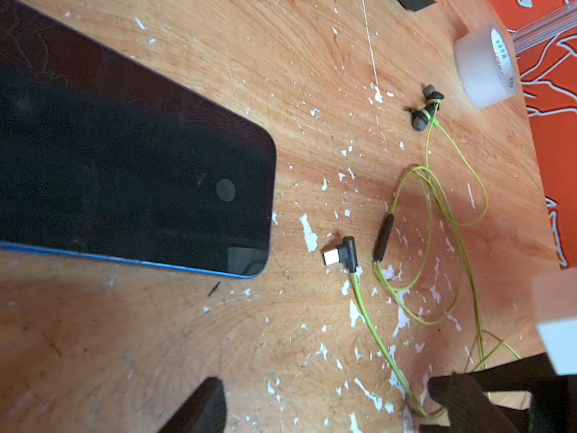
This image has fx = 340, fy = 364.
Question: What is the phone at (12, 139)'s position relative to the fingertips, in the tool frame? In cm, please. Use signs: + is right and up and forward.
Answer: [-9.6, 5.7, 3.7]

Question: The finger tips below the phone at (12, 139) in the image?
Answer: yes

